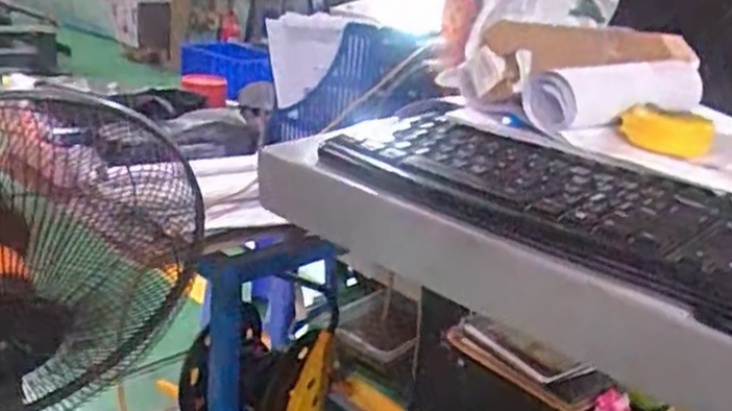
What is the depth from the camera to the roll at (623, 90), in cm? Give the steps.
Edge pixels: (522, 104), (702, 82)
Real size across the view ≈ 16.1 cm
Size in the image = sqrt((702 - 522)^2 + (104 - 82)^2) = 181 px
Focal length ≈ 760 px
Depth = focal length * real size / size in the image = 760 * 16.1 / 181 = 67.6 cm
